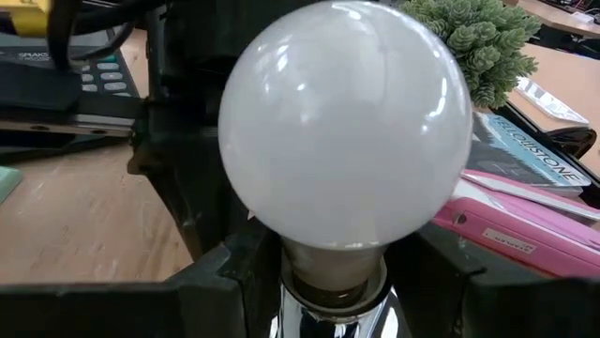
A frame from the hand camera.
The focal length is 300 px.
**Please verify whether the lens is less than 2.5 centimetres from the point at (457, 290). True or false?**
False.

**In this picture, how far from the camera is the point at (504, 79) in cm? Round it. Spell it out.**
Twenty-eight centimetres.

**How far back from the point at (343, 283) is the point at (476, 197) along the optical axis in cm? Round it. Spell it out.**
Fifteen centimetres.

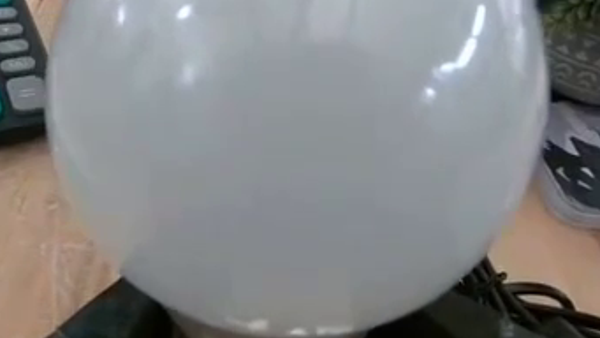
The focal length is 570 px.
**Please verify whether the lens is less than 10 centimetres from the point at (58, 69). True or false?**
True.

**In this picture, how far from the camera is the point at (20, 298) in cm? Round it. Spell it out.**
Nineteen centimetres.

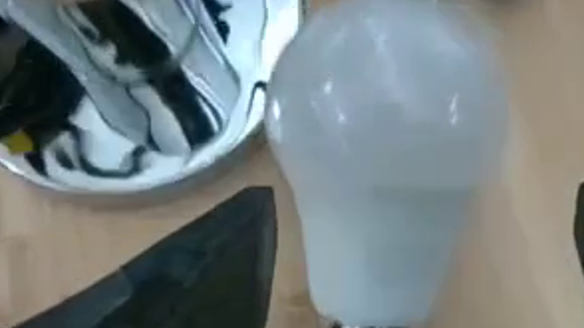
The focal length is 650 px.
**Please verify whether the lens is less than 6.3 centimetres from the point at (368, 68). True or false?**
False.

**In this picture, how far from the camera is the point at (569, 122) in cm? Round it. Spell it out.**
Eighteen centimetres.

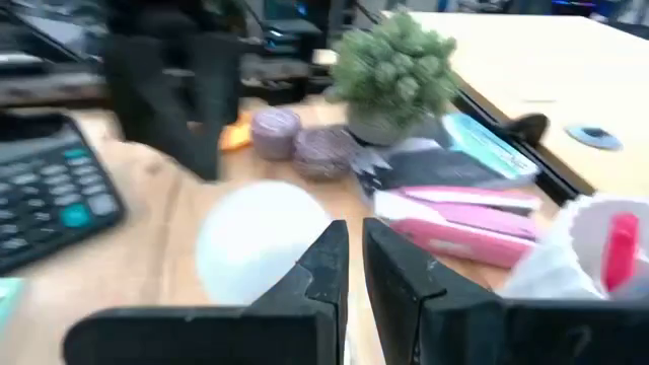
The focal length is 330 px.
**Please verify whether the lens is less than 7 centimetres from the point at (44, 84). True or false?**
False.

**In this picture, how far from the camera is the point at (485, 134) in cm? Round it. Spell it out.**
Forty-five centimetres.

